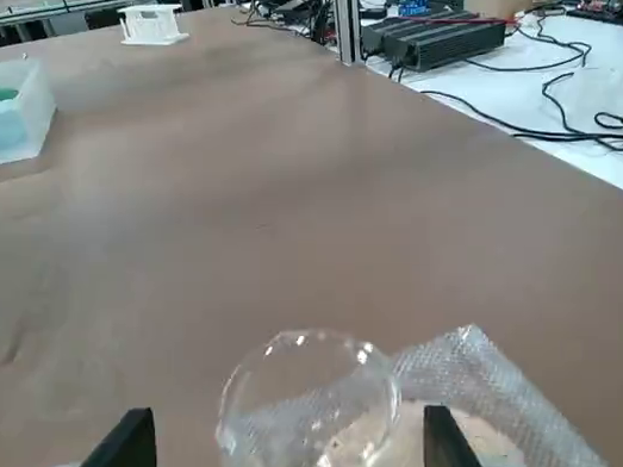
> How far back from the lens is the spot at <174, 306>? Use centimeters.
It's about 43.8 centimeters away.
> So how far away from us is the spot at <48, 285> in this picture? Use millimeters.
It's 491 millimeters away.
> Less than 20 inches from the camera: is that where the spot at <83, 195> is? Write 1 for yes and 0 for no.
0
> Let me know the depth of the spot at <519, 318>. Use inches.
It's 14.8 inches away.
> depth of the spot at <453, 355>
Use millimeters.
347 millimeters, roughly.
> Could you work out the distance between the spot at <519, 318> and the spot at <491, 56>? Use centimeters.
About 77.3 centimeters, straight-line.
